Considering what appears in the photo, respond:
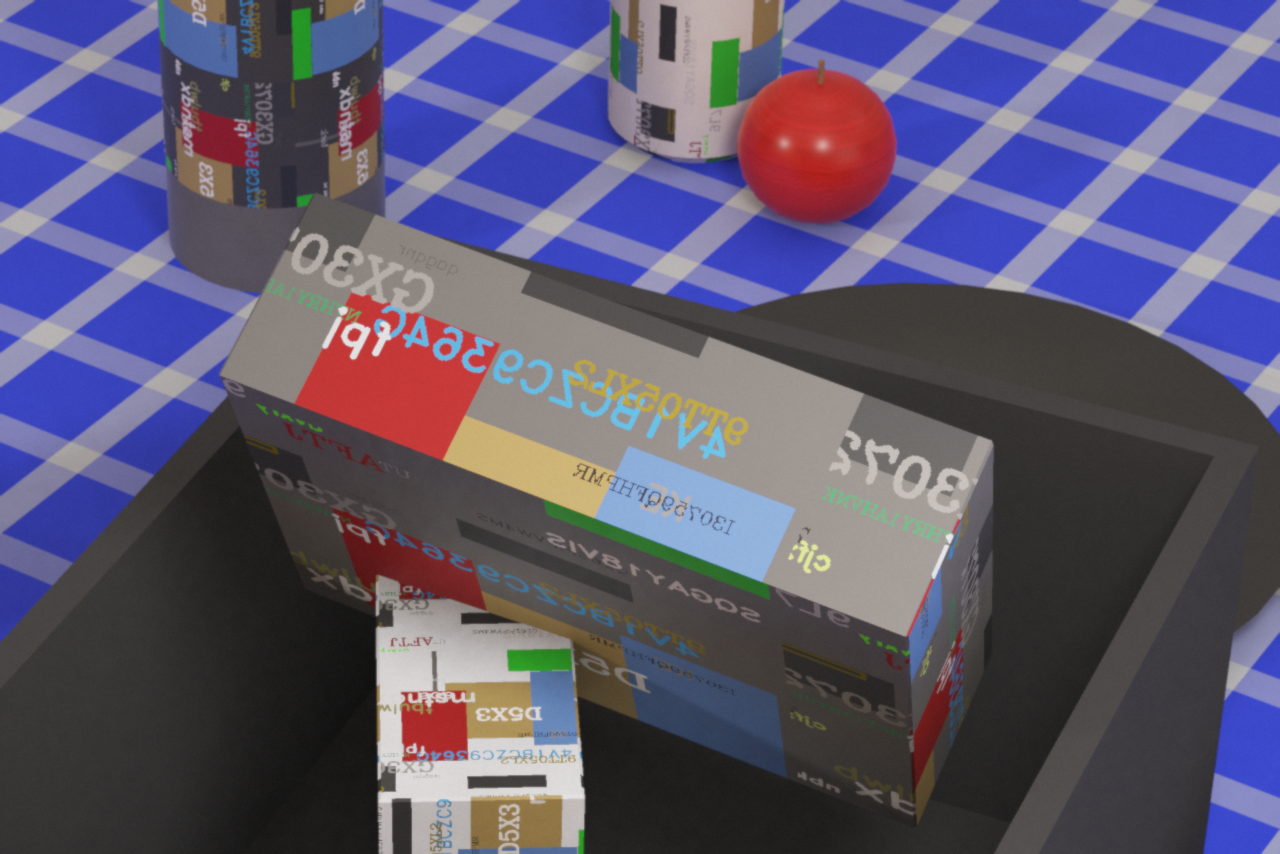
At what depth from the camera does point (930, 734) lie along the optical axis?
1.18 metres

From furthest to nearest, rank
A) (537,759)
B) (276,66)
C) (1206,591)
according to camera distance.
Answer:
(276,66), (1206,591), (537,759)

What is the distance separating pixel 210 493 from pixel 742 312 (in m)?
0.39

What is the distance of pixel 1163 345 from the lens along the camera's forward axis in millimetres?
1586

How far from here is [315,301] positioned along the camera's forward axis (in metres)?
1.13

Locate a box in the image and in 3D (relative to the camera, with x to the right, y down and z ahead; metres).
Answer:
(626,501), at (-0.004, 0.020, 1.098)

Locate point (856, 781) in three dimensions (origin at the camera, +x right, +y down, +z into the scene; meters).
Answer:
(0.064, 0.104, 1.201)

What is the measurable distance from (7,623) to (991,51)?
0.57 meters

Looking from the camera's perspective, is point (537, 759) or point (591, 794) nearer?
point (537, 759)

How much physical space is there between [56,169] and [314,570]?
1.654ft

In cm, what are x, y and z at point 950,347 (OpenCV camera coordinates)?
(12.1, -3.1, 159.1)

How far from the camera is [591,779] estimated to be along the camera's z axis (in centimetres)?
138.3

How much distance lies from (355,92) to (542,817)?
51.9 cm

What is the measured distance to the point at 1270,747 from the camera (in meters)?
1.41

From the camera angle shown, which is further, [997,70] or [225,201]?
[997,70]

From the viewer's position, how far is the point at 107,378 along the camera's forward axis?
1.58 meters

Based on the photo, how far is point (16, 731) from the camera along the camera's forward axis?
3.826 ft

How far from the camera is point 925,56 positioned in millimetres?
1797
